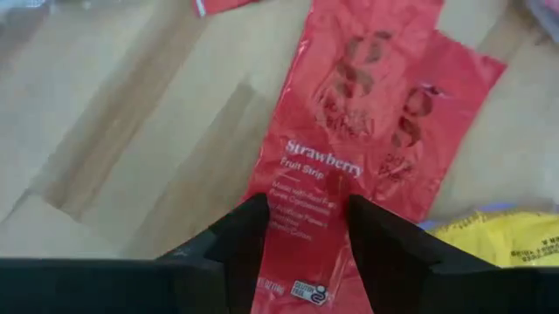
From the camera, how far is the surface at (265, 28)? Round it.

Around 4 in

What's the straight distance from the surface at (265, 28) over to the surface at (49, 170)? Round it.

Around 4 in

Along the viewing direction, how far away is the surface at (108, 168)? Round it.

Around 4 in

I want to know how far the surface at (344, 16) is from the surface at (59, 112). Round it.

Around 5 in

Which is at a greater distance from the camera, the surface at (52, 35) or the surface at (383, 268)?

The surface at (52, 35)

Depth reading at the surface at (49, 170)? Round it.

Around 4 in

